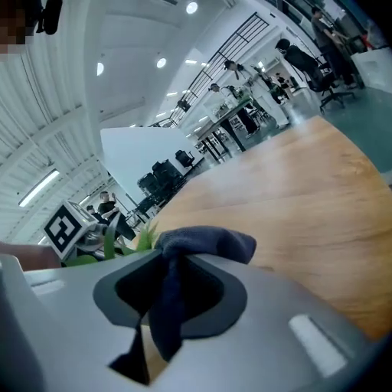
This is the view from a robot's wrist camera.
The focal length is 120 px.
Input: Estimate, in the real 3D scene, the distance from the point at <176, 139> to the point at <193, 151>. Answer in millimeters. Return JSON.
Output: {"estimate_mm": 1044}
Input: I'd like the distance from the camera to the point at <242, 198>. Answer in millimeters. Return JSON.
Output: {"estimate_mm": 330}
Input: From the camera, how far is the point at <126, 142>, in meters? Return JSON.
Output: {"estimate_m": 3.32}
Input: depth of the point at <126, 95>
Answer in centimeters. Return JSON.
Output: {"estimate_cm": 422}
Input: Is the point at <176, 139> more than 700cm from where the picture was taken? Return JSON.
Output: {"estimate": false}
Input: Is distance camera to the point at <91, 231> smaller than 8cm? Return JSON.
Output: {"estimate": false}
